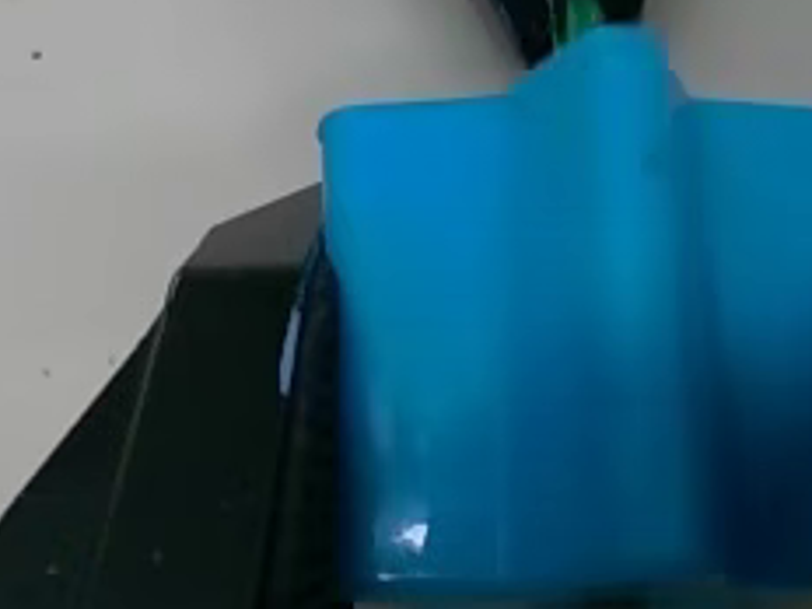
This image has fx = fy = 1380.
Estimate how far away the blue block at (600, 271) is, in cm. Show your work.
Actual span ≈ 3.0 cm
Edge pixels: (583, 34), (624, 593)
Span in pixels = √((624 - 583)² + (593 - 34)²) = 561 px
Depth = focal length × actual span / span in pixels = 1380 × 3.0 / 561 = 7.4 cm
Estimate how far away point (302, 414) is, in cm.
6.8
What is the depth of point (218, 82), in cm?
11.0
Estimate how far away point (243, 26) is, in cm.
11.2
